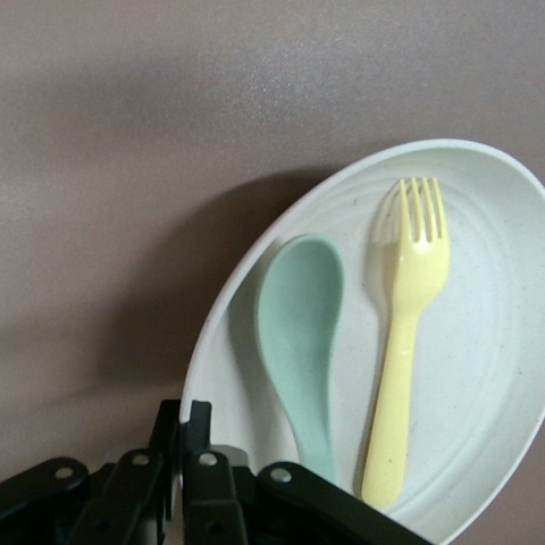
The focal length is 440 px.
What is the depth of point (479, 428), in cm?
23.4
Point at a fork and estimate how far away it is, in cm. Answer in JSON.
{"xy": [421, 263], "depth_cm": 18.9}
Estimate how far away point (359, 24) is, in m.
0.177
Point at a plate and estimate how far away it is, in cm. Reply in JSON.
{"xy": [493, 341], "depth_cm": 22.8}
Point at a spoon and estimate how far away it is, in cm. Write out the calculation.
Position in the image: (301, 283)
Endpoints: (292, 432), (302, 235)
Apparent size = √((302 − 292)² + (432 − 235)²) = 197 px
Real size ≈ 7.6 cm
Distance from the camera = focal length × real size ÷ apparent size = 440 × 7.6 ÷ 197 = 17.0 cm
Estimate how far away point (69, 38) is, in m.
0.147
